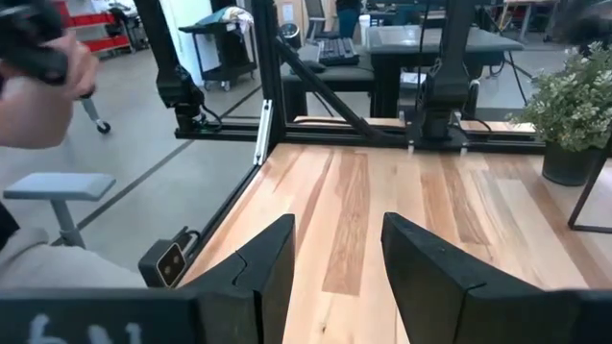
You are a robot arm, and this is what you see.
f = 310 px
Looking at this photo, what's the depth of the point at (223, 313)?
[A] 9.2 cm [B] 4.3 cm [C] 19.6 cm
[B] 4.3 cm
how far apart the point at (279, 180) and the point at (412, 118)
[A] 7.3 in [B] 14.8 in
[B] 14.8 in
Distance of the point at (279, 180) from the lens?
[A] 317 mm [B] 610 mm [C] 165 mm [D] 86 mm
[B] 610 mm
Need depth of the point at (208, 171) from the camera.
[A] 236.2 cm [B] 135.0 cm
[A] 236.2 cm
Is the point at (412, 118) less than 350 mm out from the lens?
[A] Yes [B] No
[B] No
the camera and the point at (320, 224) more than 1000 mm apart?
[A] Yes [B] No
[B] No
